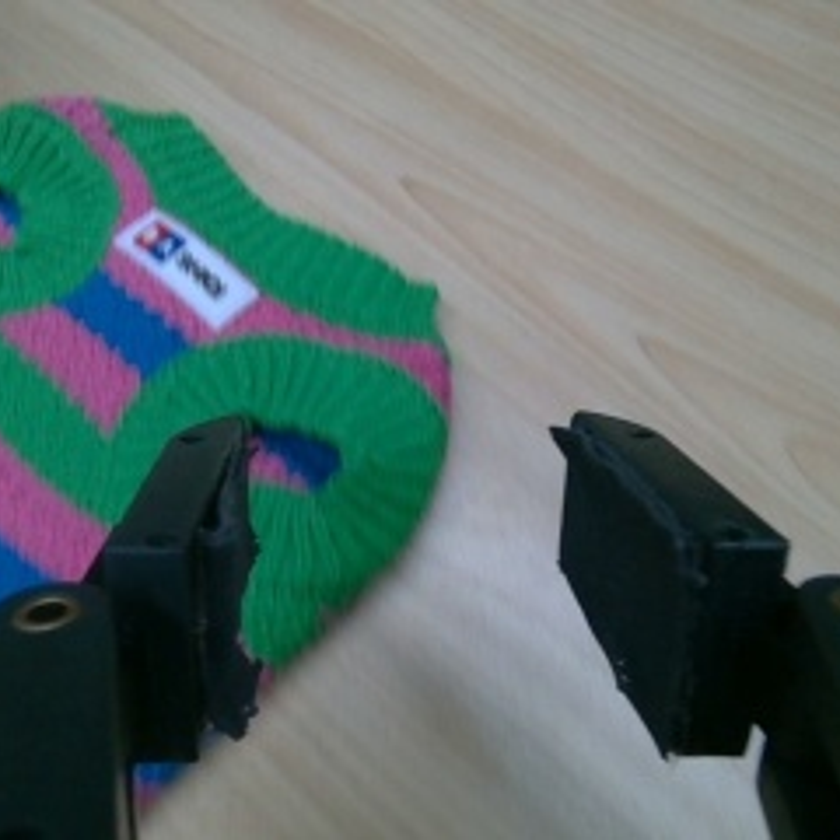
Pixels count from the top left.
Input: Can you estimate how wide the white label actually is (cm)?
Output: 1.4
